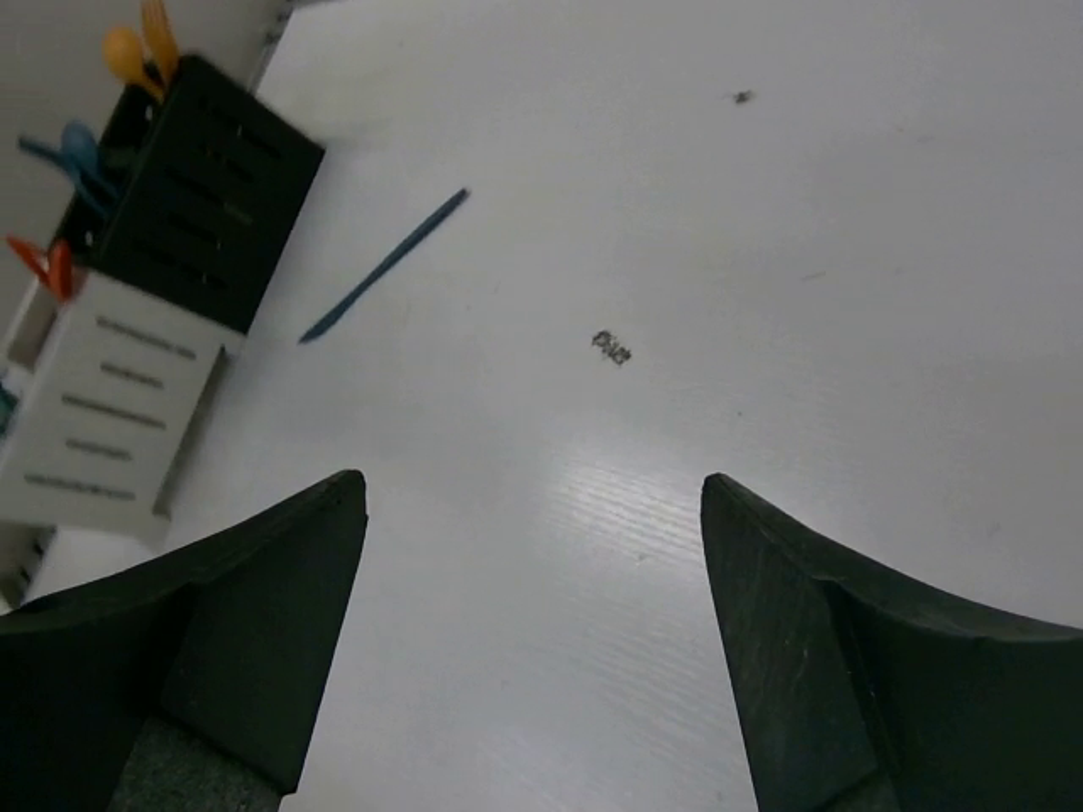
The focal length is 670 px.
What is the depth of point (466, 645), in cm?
37.6
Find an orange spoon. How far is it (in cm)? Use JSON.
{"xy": [122, 49], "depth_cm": 54.0}
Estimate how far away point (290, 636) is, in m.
0.108
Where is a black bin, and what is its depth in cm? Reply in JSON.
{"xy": [215, 181], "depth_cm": 53.5}
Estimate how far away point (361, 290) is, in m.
0.519
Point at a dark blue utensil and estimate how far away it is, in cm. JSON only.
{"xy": [461, 195], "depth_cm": 49.0}
